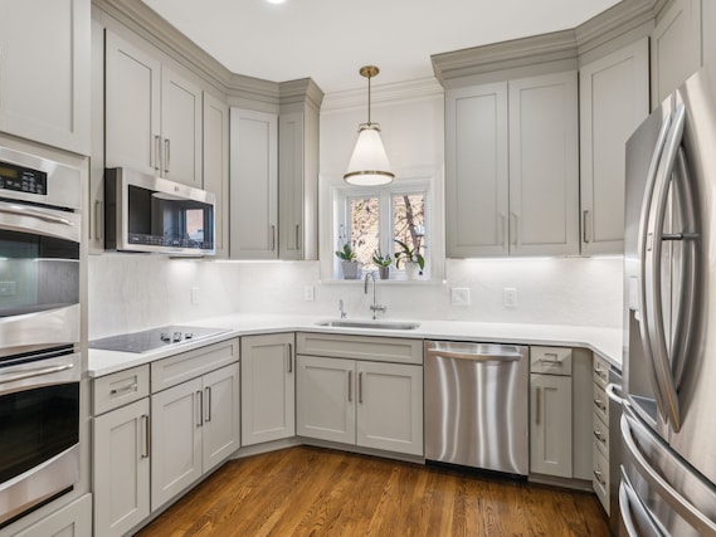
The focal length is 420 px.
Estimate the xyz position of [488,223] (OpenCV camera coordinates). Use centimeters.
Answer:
(86, -30, 279)

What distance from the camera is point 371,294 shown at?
3.35m

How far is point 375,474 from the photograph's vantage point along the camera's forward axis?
2607 millimetres

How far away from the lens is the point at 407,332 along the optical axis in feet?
8.64

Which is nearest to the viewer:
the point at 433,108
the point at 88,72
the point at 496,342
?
the point at 88,72

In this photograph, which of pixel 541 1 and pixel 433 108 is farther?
pixel 433 108

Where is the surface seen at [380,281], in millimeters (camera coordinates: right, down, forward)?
(173, 98, 3270)

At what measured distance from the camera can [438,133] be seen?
321 cm

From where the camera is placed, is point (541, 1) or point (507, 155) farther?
point (507, 155)

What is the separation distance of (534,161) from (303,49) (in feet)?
5.41

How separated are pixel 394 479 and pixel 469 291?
4.59ft

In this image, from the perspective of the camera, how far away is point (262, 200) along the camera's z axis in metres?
3.15

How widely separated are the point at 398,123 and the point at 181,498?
9.61 ft

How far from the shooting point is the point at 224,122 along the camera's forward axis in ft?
9.83

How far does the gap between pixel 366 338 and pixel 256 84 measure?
6.72ft

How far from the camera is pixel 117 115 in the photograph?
210 centimetres

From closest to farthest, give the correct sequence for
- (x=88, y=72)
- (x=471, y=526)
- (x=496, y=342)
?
(x=88, y=72), (x=471, y=526), (x=496, y=342)

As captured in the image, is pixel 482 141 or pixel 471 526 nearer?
pixel 471 526

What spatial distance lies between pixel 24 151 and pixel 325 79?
7.23ft

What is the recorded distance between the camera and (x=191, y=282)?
310cm

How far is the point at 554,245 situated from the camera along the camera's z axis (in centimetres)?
265

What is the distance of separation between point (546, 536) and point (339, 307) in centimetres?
199

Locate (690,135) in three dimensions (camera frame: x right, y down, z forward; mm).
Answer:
(737, -297, 959)
